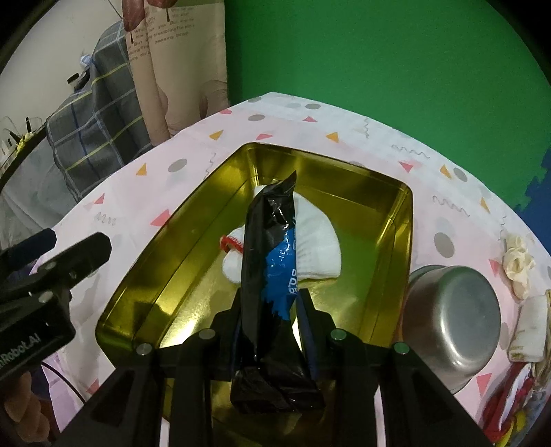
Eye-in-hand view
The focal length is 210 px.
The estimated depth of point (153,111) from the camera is 361 mm.
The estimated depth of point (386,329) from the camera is 106 mm.
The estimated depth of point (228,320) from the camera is 88 mm.
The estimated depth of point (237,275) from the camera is 144 mm.
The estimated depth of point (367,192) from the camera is 188 mm.
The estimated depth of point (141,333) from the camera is 144 mm.
